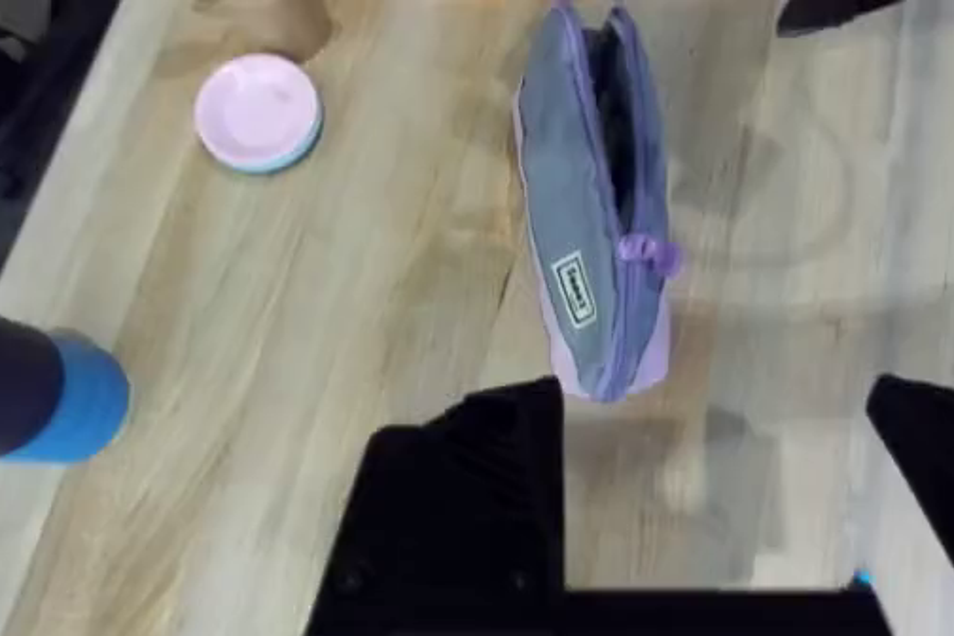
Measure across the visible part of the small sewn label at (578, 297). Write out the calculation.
Real size ≈ 3.9 cm
Edge pixels: (565, 257), (587, 324)
Apparent size = √((587 − 565)² + (324 − 257)²) = 71 px
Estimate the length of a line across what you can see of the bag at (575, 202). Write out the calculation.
Real size ≈ 8.2 cm
Edge pixels: (527, 210), (664, 190)
Apparent size = √((664 − 527)² + (210 − 190)²) = 138 px
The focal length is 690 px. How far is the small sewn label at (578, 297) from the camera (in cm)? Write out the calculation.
Depth = focal length × real size ÷ apparent size = 690 × 3.9 ÷ 71 = 37.9 cm
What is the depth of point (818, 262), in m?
0.444
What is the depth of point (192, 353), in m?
0.430
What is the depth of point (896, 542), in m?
0.407
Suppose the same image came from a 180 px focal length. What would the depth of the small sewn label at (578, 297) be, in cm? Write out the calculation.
Depth = focal length × real size ÷ apparent size = 180 × 3.9 ÷ 71 = 9.9 cm
